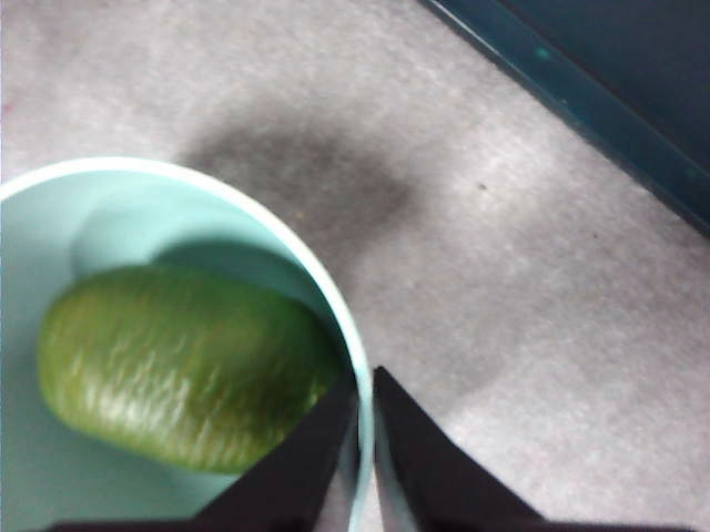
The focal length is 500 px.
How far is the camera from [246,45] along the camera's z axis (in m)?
0.152

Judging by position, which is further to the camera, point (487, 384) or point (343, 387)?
point (487, 384)

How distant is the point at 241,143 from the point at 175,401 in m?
0.084

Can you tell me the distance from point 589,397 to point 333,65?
0.126 metres

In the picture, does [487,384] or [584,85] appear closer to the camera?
[584,85]

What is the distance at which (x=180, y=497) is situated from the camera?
14.1cm

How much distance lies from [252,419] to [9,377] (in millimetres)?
68

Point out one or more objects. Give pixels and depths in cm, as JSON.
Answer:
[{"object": "avocado", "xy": [183, 366], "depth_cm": 11.0}]

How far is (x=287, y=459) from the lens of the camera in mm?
81

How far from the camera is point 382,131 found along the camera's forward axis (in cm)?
14.9

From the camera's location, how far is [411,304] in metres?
0.157

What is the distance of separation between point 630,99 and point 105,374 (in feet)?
0.475

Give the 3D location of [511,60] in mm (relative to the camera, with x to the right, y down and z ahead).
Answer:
(39, -54, 134)

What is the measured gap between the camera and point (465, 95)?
14.3cm

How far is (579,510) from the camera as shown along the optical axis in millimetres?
159

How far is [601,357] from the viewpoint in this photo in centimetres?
14.9

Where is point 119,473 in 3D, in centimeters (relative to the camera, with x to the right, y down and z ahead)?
(-6.7, 5.8, 13.9)

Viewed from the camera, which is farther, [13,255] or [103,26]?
[103,26]
